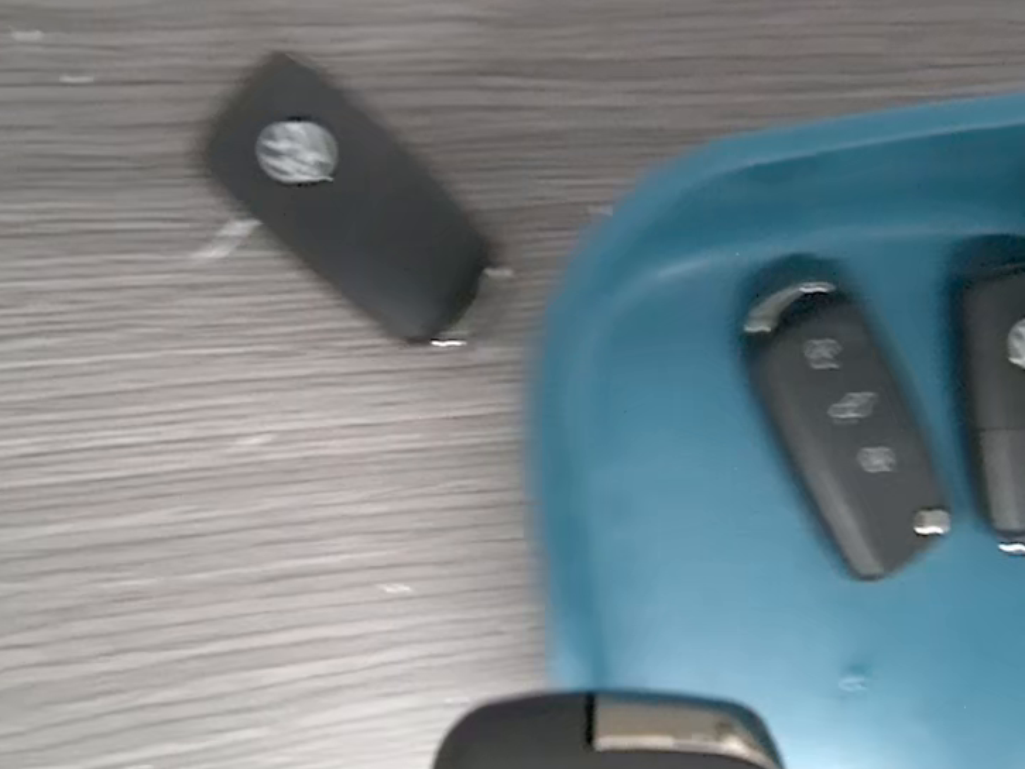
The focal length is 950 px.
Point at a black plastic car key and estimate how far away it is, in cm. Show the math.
Pixel: (826, 380)
Edge pixels: (782, 293), (911, 561)
Size in pixels = sqrt((911 - 782)^2 + (561 - 293)^2) = 297 px
True size: about 6.6 cm
Depth = focal length * true size / size in pixels = 950 * 6.6 / 297 = 21.1 cm
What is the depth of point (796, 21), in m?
0.238
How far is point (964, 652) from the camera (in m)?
0.249
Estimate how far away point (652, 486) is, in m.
0.230
